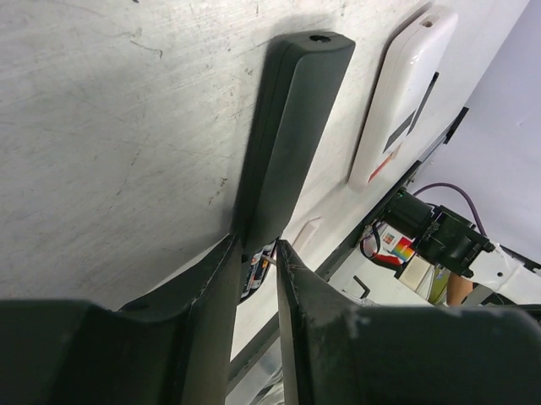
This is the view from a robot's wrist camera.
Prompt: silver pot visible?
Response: no

Prompt: I'd like the distance from the camera to the black module seen at (448,240). Tell me briefly.
Response: Roughly 48.2 cm from the viewpoint.

